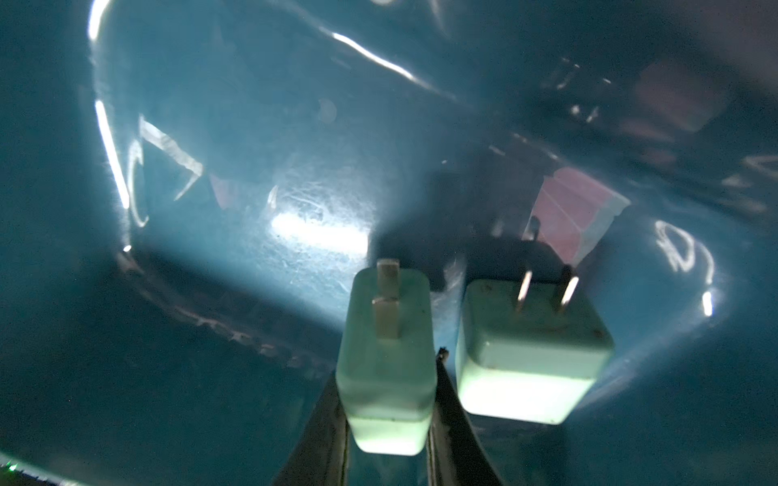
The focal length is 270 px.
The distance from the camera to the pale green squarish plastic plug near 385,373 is 7 cm.
